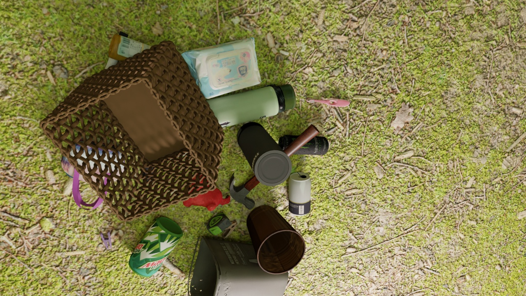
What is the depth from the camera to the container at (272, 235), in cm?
104.1
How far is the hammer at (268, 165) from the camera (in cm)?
100.6
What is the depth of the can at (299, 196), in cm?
108.3
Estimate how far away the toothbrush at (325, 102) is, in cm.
104.2
